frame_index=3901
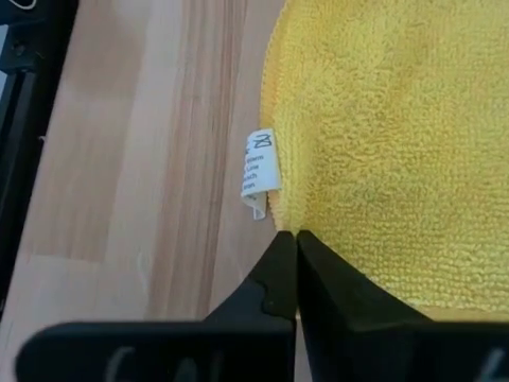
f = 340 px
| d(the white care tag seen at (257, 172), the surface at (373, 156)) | 42 millimetres. |
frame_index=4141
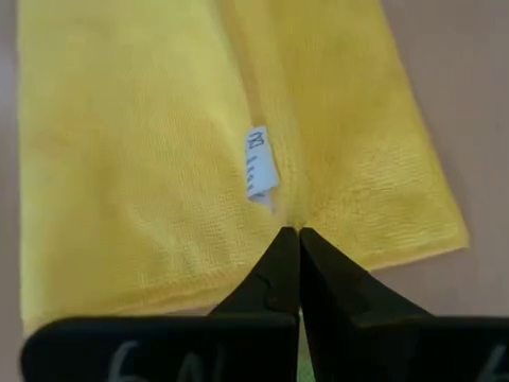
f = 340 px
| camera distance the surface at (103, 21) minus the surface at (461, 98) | 41 millimetres. |
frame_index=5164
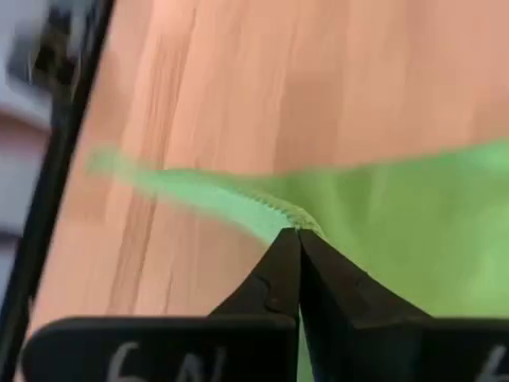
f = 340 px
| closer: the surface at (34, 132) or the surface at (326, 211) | The surface at (326, 211). |
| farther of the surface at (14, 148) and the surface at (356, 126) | The surface at (14, 148). |
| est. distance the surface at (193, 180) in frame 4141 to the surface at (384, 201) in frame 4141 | 86 millimetres. |
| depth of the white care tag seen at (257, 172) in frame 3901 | 115 millimetres. |
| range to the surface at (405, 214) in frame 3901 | 116 millimetres. |
